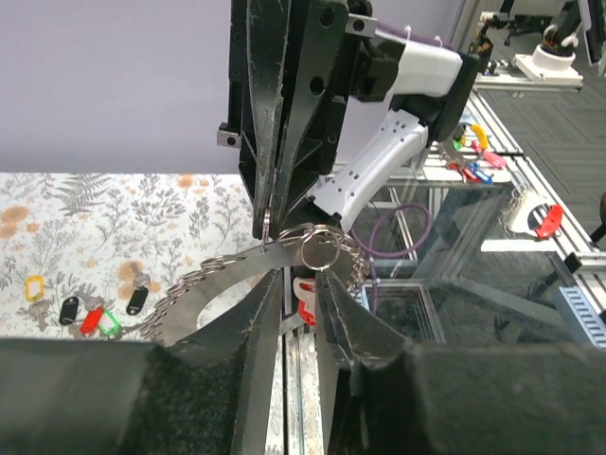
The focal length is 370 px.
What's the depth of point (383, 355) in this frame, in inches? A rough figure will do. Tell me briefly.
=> Measured from the camera, point (383, 355) is 3in away.
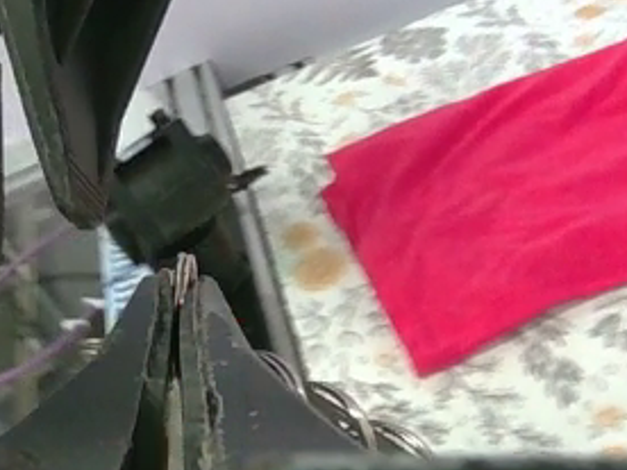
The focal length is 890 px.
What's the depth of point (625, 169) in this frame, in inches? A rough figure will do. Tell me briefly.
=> Measured from the camera, point (625, 169) is 24in away.
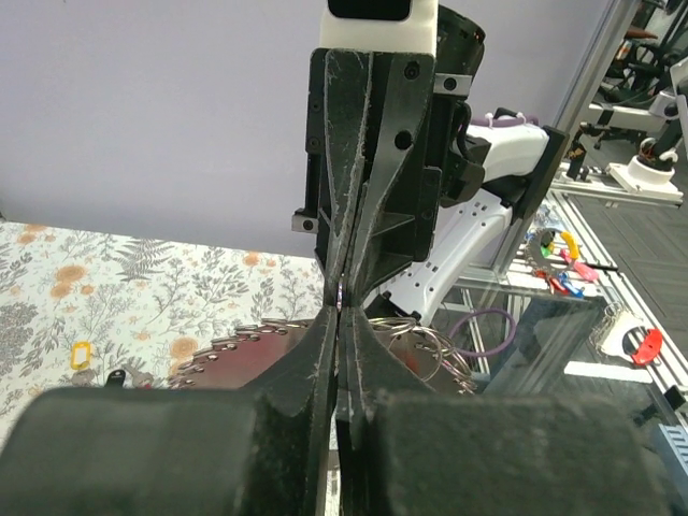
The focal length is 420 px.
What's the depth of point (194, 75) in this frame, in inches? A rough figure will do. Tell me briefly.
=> Measured from the camera, point (194, 75) is 26in away.
